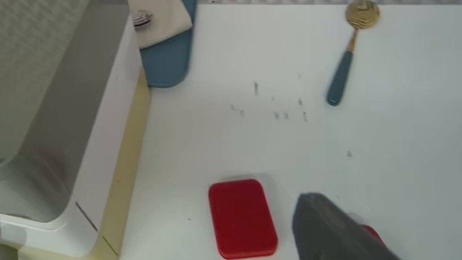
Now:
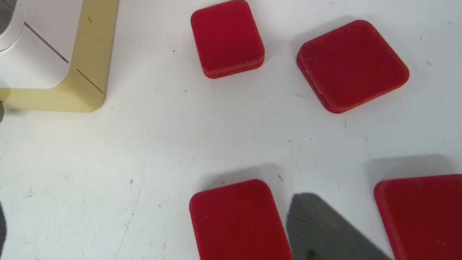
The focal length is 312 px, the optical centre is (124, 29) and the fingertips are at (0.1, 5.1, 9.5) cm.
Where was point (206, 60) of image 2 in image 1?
[221, 238]
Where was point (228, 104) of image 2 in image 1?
out of view
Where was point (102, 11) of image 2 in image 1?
[127, 169]
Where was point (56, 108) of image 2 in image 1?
out of view
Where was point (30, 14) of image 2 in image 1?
[79, 193]
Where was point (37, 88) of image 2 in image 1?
[65, 253]
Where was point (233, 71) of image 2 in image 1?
[247, 255]
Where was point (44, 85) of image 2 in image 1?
[76, 254]
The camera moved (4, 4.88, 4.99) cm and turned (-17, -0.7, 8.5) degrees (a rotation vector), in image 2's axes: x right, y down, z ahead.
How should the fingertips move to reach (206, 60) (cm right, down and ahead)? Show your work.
Same point in image 1: (221, 238)
Lens distortion: small, but non-square pixels can throw off triangulation
Estimated depth: about 26.8 cm
Right of the camera: about 7.0 cm
Down from the camera: about 2.4 cm
From the fingertips = (right, down, depth) - fingertips = (7.0, 2.4, 26.8) - (0.1, 5.1, 9.5) = (6.9, -2.7, 17.3) cm
Between the fingers? no
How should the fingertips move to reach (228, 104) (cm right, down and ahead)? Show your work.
Same point in image 1: out of view, so can't triangulate
Estimated depth: about 26.5 cm
Right of the camera: about 8.8 cm
Down from the camera: about 5.9 cm
From the fingertips = (right, down, depth) - fingertips = (8.8, 5.9, 26.5) - (0.1, 5.1, 9.5) = (8.7, 0.8, 17.0) cm
Between the fingers? no
